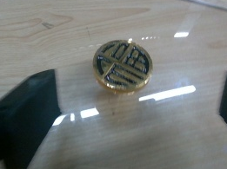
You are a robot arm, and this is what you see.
Measured across, the round gold knob at x=123, y=64 comes to 3.2 cm.
Along the camera's viewing axis, the round gold knob at x=123, y=64 is 10.3 cm out.
